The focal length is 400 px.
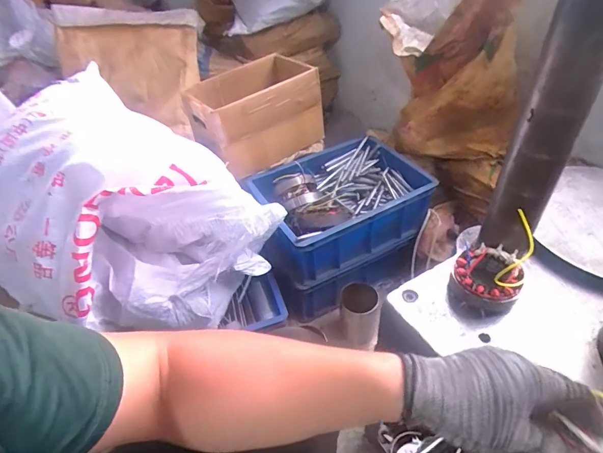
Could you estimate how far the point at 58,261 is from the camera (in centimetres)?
68.9

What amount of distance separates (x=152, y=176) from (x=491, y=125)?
2.729 feet

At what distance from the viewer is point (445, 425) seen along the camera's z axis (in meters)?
0.321

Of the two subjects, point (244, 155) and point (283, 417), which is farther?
point (244, 155)

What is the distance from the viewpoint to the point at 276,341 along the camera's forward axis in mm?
395

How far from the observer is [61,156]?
69.1cm

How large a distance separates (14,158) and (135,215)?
30.1 centimetres

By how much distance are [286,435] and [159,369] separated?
0.130 metres

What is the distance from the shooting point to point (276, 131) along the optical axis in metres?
1.069

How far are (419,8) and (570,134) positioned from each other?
32.76 inches

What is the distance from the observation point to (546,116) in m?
0.427

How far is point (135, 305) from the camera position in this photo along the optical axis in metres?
0.654

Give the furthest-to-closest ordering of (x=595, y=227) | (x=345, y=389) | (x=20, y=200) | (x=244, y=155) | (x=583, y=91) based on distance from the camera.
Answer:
(x=244, y=155) → (x=20, y=200) → (x=595, y=227) → (x=583, y=91) → (x=345, y=389)

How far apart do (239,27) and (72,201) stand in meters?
1.076

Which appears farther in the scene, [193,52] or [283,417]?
[193,52]

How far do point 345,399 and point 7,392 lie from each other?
24.7 cm

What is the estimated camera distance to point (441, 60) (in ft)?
3.503

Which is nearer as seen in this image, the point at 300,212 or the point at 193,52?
the point at 300,212

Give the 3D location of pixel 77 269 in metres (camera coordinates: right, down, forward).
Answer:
(-0.345, 0.066, 0.618)

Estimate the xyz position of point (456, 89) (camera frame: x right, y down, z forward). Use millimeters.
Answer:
(394, -349, 1020)

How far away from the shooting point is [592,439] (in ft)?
1.101

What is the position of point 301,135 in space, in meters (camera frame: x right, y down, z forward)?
(-0.001, -0.254, 1.122)

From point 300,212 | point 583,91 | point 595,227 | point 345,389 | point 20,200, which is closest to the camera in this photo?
point 345,389
